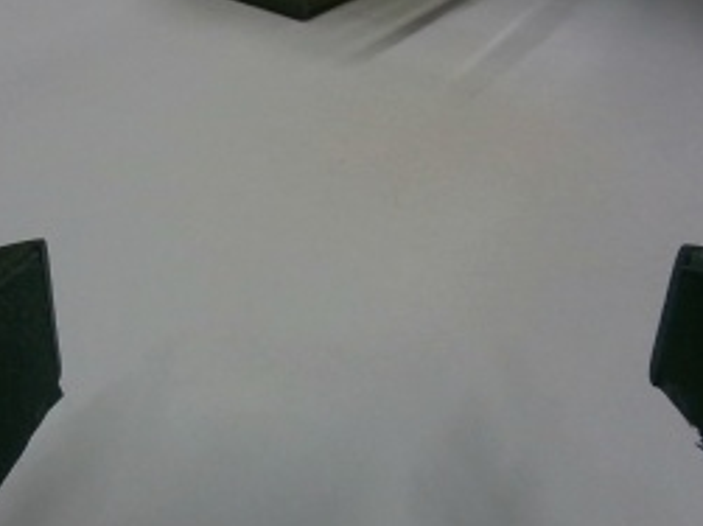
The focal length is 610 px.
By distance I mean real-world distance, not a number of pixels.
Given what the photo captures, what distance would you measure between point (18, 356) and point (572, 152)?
265 mm

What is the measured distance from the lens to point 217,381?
0.559 feet

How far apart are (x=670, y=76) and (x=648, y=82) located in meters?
0.018

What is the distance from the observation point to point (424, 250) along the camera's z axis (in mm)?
224

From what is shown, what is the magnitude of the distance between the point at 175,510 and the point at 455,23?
35.4cm

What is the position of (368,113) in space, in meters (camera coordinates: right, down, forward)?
(0.008, -0.074, 0.298)

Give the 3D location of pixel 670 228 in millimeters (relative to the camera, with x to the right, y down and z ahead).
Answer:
(125, -14, 251)

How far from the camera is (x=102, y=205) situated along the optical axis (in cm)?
22.3

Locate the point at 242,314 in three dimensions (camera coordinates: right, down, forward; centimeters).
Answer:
(-3.5, 1.6, 19.0)

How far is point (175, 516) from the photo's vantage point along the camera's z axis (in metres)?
0.141

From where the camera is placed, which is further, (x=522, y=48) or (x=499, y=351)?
(x=522, y=48)

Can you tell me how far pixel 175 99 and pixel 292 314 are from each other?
0.502 feet

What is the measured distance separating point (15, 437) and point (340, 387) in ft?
0.353

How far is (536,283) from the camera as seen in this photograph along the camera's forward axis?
21.7cm

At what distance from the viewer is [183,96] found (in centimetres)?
29.4

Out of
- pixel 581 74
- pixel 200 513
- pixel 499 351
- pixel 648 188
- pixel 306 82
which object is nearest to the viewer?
pixel 200 513

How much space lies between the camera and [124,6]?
1.233 feet

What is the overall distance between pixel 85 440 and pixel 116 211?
0.098 m

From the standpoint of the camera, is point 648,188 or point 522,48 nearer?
point 648,188

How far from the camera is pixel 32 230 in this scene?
20.8 centimetres

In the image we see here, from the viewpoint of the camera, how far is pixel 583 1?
0.457 m

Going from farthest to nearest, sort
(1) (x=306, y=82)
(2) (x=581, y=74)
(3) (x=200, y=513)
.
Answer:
1. (2) (x=581, y=74)
2. (1) (x=306, y=82)
3. (3) (x=200, y=513)

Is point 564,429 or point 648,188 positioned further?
point 648,188
